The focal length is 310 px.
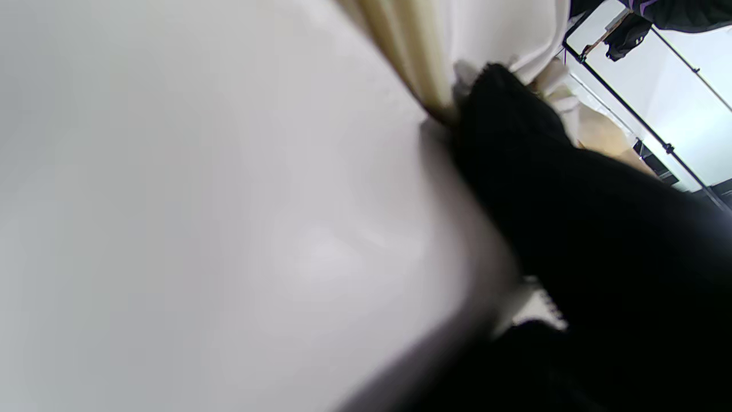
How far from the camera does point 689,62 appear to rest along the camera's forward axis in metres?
2.146

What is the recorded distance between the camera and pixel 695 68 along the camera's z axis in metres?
2.148
